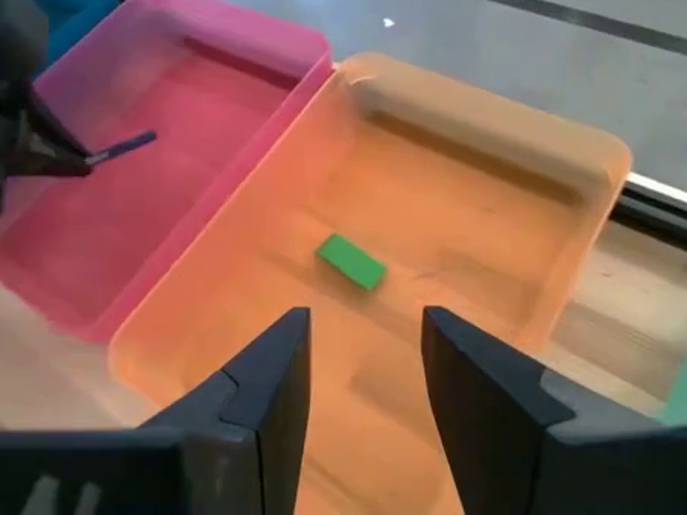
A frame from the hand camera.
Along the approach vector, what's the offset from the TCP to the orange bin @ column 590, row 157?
19.2 cm
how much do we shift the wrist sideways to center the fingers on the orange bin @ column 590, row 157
right by 14.5 cm
